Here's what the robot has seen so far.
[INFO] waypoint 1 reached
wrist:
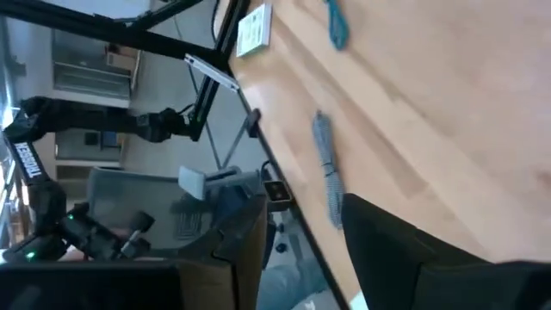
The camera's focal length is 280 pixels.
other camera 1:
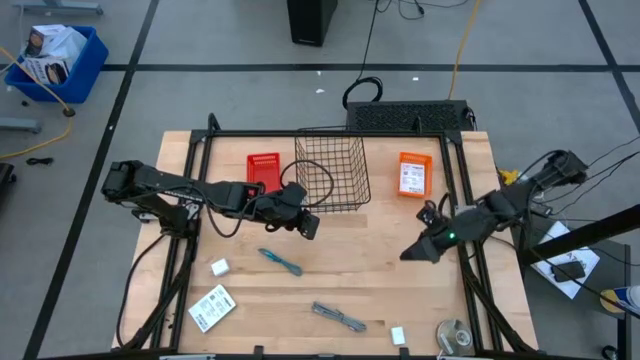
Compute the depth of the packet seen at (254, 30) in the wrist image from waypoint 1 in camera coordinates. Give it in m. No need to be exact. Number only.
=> 0.58
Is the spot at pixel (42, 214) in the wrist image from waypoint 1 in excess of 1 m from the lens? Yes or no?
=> No
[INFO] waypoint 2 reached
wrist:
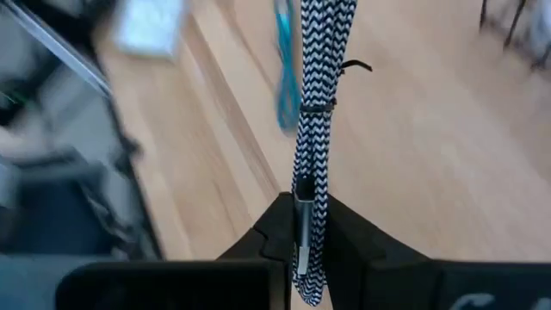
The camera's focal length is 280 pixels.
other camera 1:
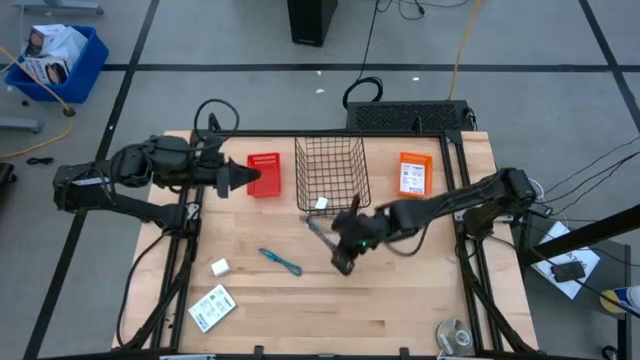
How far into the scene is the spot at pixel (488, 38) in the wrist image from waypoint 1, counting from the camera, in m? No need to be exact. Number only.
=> 0.25
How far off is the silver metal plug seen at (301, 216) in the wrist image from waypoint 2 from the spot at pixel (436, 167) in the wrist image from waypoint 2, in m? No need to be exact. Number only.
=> 0.20
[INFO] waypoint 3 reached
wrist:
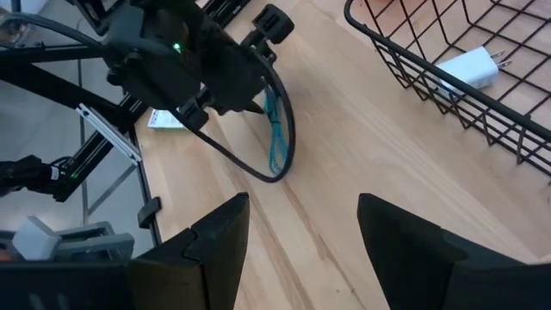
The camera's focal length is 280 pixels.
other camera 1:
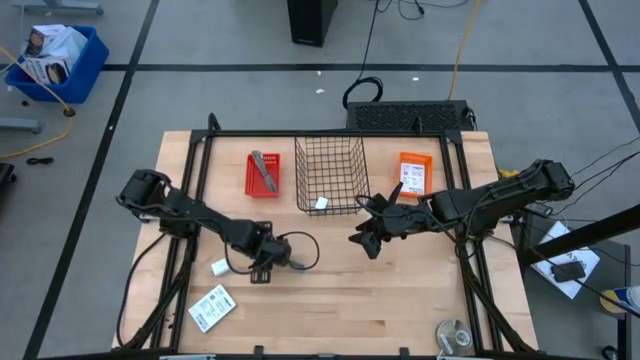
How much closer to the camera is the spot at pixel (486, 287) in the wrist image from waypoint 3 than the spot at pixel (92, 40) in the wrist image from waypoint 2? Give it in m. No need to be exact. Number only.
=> 0.42
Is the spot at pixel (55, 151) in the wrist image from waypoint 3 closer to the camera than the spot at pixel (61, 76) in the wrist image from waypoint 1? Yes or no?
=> Yes
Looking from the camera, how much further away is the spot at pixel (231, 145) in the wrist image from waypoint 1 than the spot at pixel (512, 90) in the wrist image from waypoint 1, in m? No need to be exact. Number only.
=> 2.40
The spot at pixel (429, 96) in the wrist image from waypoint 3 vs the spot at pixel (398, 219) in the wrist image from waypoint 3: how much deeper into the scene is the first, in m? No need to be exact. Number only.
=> 0.21
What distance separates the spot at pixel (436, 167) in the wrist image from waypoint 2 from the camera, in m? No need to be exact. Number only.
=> 0.23
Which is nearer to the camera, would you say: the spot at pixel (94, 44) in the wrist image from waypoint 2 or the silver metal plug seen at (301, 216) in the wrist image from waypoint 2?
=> silver metal plug seen at (301, 216) in the wrist image from waypoint 2
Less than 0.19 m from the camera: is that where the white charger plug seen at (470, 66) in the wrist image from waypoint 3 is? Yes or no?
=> No
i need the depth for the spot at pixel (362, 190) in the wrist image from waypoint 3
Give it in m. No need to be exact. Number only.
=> 0.30
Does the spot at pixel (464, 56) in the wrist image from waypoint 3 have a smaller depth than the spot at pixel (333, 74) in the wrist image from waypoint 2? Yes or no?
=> No
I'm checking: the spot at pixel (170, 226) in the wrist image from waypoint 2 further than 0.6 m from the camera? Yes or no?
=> No
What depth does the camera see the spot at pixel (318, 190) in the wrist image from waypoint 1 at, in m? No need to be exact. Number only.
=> 0.42
